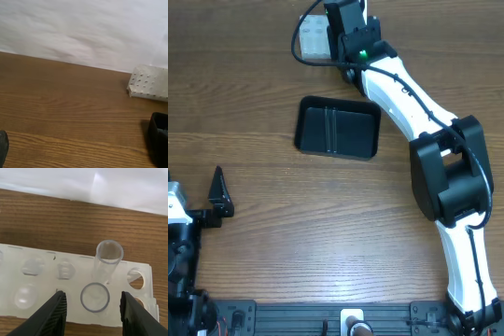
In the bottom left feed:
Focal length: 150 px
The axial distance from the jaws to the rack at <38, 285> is 21mm.
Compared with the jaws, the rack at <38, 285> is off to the left.
